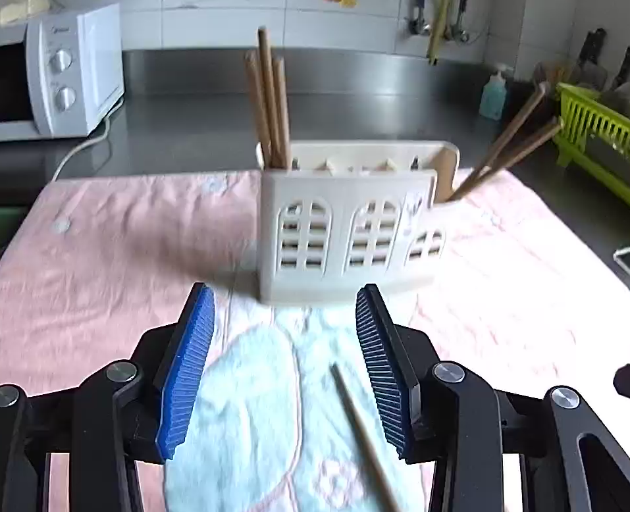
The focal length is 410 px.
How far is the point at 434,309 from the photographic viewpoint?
1.334 ft

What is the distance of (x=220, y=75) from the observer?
98.6cm

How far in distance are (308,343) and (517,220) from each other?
0.395 m

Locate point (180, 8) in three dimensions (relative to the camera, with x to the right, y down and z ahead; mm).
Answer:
(-344, -630, 865)

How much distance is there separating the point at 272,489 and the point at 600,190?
86.7 centimetres

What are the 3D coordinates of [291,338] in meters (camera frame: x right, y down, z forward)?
(-0.021, 0.075, 0.364)

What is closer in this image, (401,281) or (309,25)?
(401,281)

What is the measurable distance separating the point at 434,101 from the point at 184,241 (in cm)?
95.3

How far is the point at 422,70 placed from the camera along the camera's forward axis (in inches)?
43.32

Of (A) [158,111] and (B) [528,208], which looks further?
(A) [158,111]

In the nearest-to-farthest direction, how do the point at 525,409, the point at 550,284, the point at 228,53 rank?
the point at 525,409
the point at 550,284
the point at 228,53

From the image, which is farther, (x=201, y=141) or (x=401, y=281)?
(x=201, y=141)

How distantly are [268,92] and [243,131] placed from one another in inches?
22.07

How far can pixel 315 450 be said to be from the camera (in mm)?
280

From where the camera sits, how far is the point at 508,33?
0.984 meters

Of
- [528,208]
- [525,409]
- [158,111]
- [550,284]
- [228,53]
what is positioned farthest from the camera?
[228,53]

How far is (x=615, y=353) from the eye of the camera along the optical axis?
0.355 m

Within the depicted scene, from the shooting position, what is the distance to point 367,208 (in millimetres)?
339

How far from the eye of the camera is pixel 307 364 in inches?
13.52

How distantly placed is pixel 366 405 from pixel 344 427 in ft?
0.090

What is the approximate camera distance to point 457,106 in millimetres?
1117

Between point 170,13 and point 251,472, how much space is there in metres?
1.039

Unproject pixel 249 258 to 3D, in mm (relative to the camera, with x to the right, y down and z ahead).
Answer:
(-72, 3, 447)
